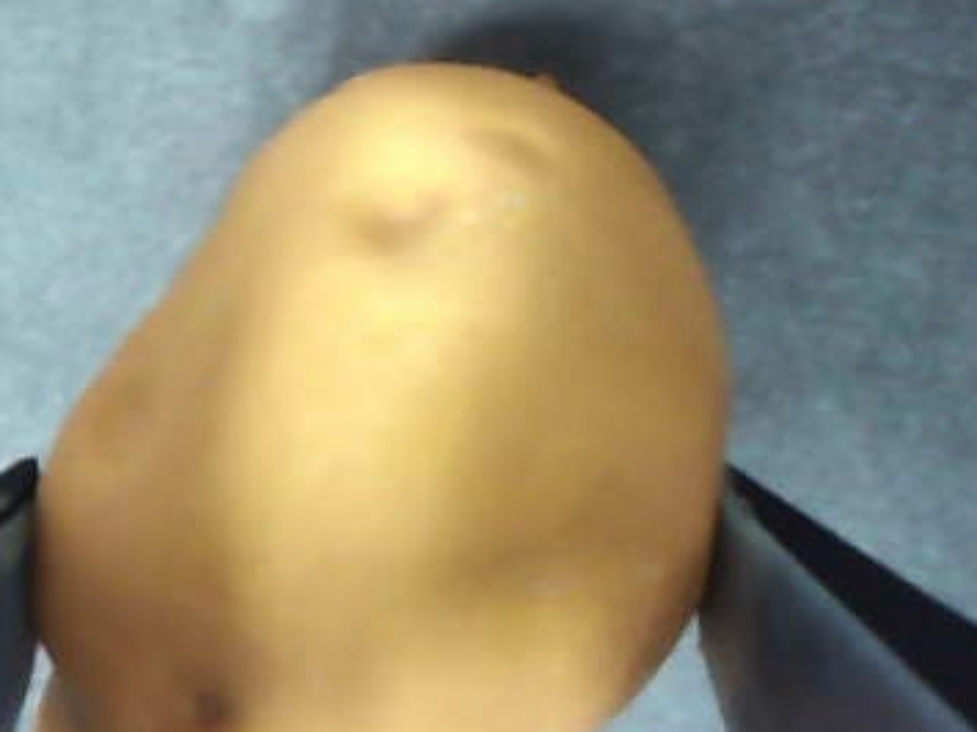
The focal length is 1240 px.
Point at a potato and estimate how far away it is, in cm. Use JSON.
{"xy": [378, 504], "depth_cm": 9.4}
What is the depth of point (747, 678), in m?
0.12
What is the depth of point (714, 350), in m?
0.12
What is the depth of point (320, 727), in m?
0.09
